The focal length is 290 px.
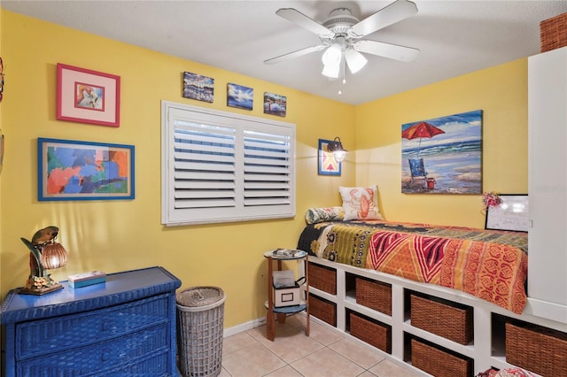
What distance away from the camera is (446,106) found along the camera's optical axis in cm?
292

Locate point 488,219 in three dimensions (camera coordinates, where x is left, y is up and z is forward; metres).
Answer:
(-1.87, -0.28, 2.61)

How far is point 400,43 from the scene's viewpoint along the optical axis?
7.22ft

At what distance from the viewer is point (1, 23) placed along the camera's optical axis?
177 cm

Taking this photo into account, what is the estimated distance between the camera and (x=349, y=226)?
283 cm

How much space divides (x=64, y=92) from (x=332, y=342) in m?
2.89

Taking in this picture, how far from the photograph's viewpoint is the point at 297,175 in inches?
127

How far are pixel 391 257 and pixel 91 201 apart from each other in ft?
7.58

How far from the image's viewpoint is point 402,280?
2.24 metres

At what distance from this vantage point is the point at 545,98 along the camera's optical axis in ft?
5.11

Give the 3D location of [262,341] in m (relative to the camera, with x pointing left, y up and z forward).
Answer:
(0.19, -1.39, 2.60)

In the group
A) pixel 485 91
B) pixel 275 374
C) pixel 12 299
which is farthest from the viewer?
pixel 485 91

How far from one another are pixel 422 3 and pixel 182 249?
247 cm

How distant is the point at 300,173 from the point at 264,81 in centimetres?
106

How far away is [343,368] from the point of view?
2201 millimetres

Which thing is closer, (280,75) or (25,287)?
(25,287)

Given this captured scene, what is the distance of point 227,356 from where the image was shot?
238 centimetres

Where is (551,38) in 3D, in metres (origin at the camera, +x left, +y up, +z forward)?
(-1.48, 0.83, 1.58)

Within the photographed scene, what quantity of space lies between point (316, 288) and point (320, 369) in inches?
34.7

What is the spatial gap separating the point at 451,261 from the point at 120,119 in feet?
8.59

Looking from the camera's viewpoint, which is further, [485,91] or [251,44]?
[485,91]

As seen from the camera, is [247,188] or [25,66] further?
[247,188]

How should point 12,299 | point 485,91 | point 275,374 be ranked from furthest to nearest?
point 485,91, point 275,374, point 12,299
